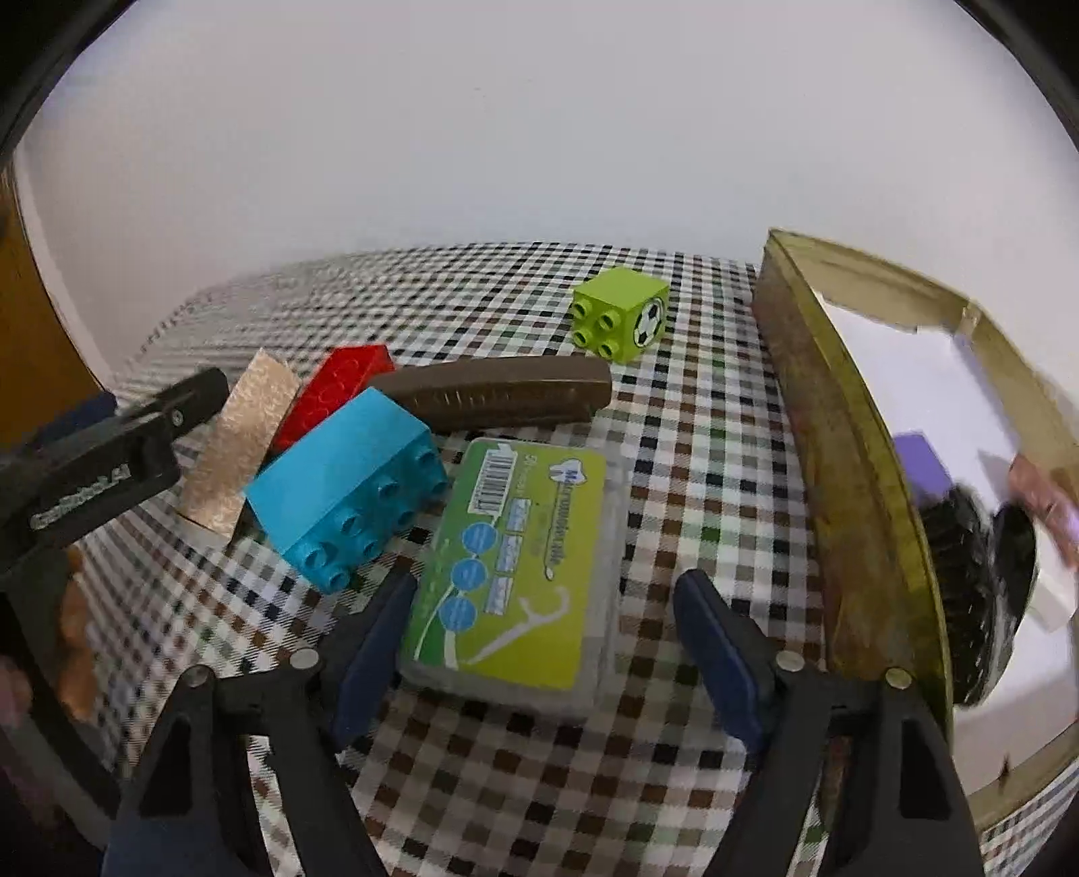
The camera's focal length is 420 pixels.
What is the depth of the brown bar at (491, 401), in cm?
15.4
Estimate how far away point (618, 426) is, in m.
0.16
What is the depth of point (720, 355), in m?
0.19
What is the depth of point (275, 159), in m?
0.26
